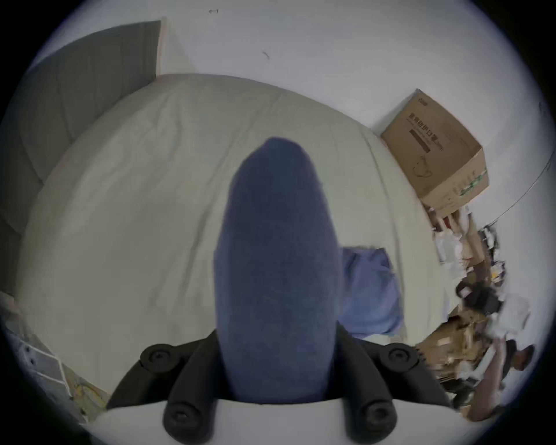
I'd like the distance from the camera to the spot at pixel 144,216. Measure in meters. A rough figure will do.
0.20 meters or so.
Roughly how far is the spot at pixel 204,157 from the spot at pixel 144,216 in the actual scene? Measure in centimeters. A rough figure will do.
They're about 16 centimeters apart.
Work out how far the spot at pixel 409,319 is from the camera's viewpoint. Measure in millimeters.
289 millimeters from the camera.
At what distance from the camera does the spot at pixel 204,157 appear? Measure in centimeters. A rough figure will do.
I'd say 29 centimeters.
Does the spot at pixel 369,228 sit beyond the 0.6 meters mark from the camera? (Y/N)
N
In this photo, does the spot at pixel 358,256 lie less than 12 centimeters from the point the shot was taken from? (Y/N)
N
